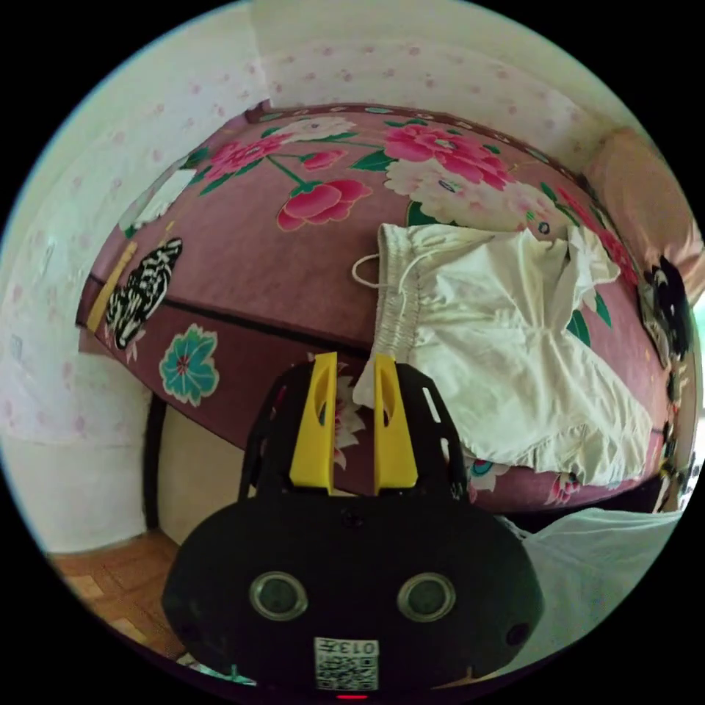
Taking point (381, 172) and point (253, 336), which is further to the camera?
point (381, 172)

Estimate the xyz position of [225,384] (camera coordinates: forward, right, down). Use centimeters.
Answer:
(32.8, -23.5, 4.6)

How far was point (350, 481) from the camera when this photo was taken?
27.3cm

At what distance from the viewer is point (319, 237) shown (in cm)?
39.6

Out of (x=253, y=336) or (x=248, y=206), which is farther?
(x=248, y=206)

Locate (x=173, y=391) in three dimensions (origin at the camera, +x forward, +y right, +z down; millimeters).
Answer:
(335, -386, 69)

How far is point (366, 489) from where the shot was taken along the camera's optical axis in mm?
268

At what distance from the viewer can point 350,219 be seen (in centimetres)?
40.8

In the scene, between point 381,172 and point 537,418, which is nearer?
point 537,418

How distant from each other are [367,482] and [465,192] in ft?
2.45

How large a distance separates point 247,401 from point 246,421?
0.03 metres

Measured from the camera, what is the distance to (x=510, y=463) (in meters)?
0.26

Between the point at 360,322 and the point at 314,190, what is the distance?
433 millimetres

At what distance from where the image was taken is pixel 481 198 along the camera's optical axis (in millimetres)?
429

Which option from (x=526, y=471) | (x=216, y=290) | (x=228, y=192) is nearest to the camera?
(x=526, y=471)

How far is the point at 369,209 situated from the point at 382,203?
41 millimetres

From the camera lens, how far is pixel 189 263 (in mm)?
418

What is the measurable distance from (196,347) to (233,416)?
17.0 cm

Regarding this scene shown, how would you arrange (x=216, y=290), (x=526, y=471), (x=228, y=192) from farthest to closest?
(x=228, y=192) → (x=216, y=290) → (x=526, y=471)

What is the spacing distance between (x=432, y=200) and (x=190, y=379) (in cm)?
70.3

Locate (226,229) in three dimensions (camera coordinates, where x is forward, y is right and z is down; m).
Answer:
(0.436, -0.353, -0.352)

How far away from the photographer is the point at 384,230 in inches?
13.93

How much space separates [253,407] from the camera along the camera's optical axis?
1.035 ft
